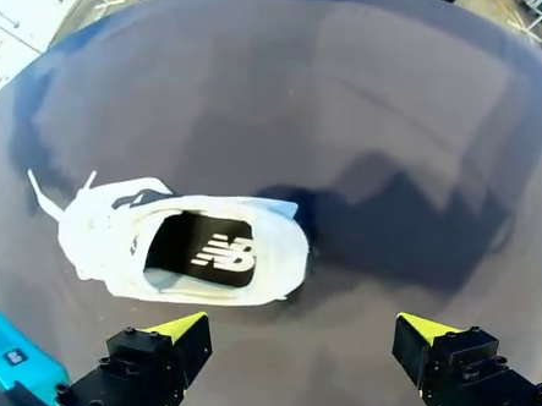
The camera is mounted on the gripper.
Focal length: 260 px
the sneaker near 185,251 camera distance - 9 in
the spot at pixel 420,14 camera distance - 10 in
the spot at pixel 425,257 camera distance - 9 in
